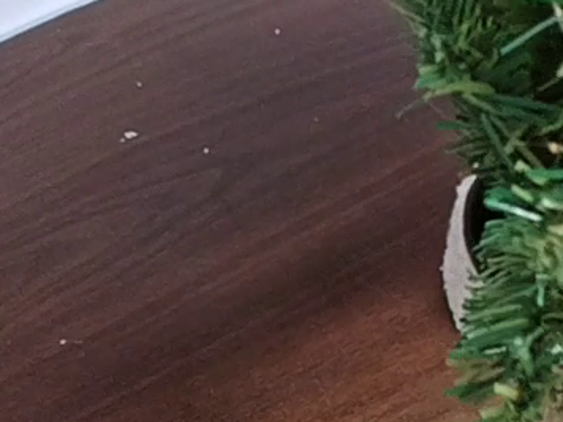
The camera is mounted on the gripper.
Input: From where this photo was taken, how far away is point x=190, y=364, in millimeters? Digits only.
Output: 257
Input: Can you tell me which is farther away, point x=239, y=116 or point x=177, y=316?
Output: point x=239, y=116
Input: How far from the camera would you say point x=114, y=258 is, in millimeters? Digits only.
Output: 292
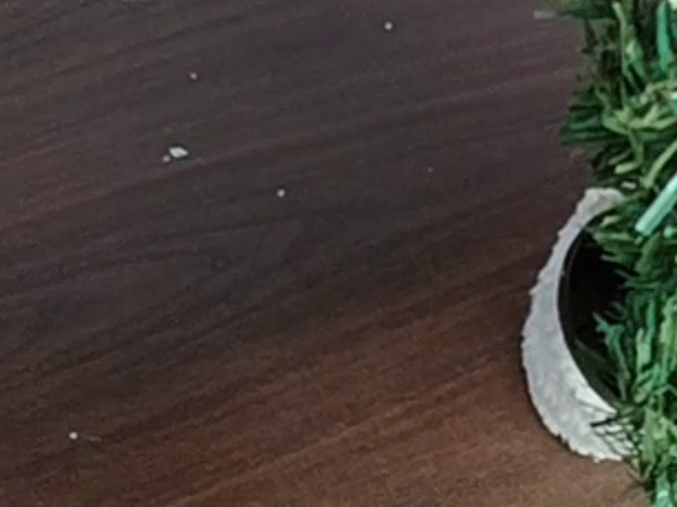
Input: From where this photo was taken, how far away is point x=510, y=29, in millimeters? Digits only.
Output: 404
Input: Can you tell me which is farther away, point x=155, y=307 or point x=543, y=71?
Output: point x=543, y=71
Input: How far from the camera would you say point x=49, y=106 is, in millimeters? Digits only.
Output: 359
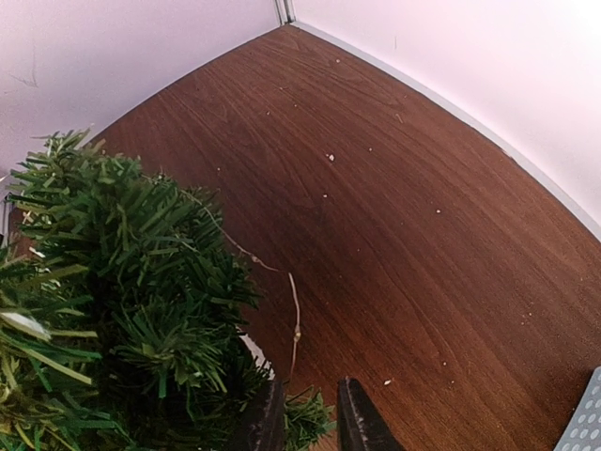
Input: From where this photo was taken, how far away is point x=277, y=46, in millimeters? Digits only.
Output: 526
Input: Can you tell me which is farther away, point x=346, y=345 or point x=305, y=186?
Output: point x=305, y=186
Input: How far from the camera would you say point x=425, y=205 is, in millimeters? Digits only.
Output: 321
